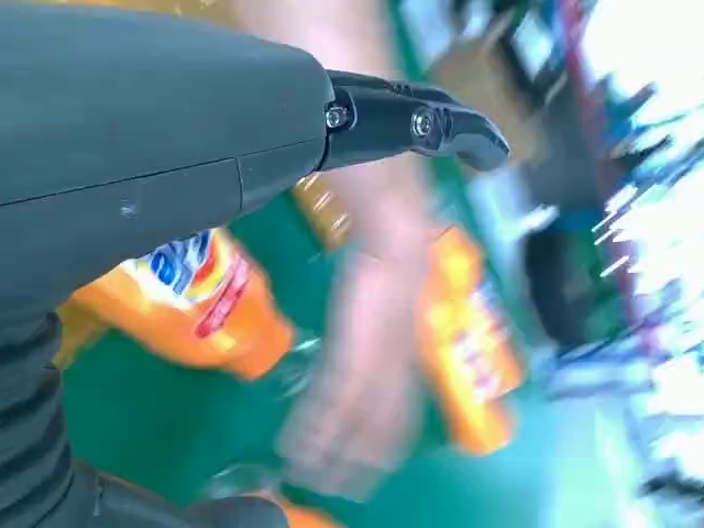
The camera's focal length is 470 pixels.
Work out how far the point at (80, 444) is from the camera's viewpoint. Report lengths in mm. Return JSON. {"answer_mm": 265}
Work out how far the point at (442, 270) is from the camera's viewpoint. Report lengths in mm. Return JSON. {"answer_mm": 599}
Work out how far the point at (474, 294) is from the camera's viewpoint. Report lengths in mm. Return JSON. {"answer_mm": 667}
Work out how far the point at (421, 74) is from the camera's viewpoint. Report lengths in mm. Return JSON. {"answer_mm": 814}
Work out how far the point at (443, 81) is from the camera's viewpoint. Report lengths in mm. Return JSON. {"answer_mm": 807}
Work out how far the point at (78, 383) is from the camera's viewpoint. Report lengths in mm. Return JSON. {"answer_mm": 270}
